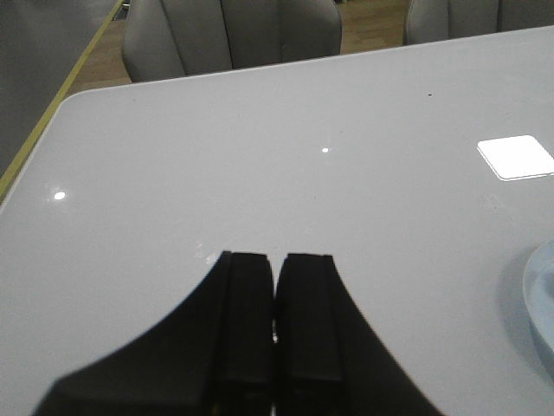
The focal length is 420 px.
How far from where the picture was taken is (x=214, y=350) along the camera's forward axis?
7.5 centimetres

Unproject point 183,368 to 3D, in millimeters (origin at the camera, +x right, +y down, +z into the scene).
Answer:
(-15, 29, 69)

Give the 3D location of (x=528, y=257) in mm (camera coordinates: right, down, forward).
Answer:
(247, 68, 421)

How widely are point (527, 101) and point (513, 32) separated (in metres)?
0.255

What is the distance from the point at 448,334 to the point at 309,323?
33.4cm

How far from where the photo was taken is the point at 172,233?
503mm

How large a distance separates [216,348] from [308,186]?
467mm

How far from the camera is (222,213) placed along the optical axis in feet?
1.703

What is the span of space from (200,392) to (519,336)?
37.9 centimetres

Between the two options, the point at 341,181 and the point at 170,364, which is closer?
the point at 170,364

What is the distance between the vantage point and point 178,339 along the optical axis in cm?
7.6

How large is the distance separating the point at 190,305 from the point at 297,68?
750 mm

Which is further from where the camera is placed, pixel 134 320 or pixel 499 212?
pixel 499 212

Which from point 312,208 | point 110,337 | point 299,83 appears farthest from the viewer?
point 299,83

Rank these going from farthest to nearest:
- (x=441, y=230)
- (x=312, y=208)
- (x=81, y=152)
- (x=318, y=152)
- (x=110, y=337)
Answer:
(x=81, y=152) → (x=318, y=152) → (x=312, y=208) → (x=441, y=230) → (x=110, y=337)

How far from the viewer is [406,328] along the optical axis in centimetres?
37.8

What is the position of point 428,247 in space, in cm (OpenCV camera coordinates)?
(15.6, 6.1, 44.4)

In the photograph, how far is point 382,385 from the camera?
2.79 inches

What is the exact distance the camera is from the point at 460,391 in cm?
33.4

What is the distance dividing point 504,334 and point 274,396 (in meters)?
0.361

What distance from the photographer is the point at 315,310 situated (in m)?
0.090

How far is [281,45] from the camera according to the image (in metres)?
1.039

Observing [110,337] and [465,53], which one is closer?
[110,337]
